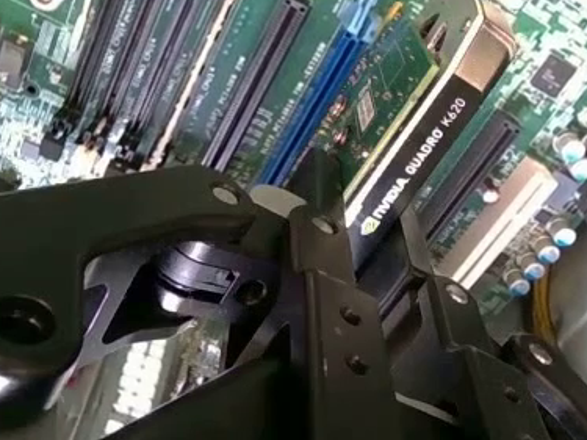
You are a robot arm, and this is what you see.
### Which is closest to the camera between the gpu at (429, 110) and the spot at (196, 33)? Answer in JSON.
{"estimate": "gpu at (429, 110)"}

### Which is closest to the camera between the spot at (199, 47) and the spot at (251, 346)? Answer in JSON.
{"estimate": "spot at (251, 346)"}

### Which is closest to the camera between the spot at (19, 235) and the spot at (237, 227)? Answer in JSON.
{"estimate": "spot at (19, 235)"}

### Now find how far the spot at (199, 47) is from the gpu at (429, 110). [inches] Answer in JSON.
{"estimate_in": 3.9}

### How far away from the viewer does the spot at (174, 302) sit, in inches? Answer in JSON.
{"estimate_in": 4.2}

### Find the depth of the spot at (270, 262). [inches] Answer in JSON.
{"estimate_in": 4.3}

